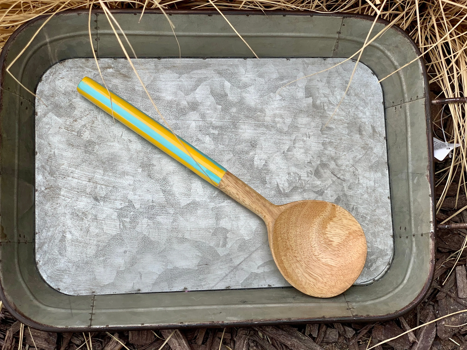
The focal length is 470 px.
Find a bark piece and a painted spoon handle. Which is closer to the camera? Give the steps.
Bark piece: at (447, 286), depth ≈ 49.4 cm
Painted spoon handle: at (175, 146), depth ≈ 44.7 cm
Compare the depths: 44.7 < 49.4
Closer to the camera: painted spoon handle
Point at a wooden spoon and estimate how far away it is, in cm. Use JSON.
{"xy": [290, 226], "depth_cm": 45.1}
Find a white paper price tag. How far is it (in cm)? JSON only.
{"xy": [442, 148], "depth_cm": 49.2}
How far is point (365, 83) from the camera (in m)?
0.50
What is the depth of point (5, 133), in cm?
43.6
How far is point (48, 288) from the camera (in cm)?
44.9
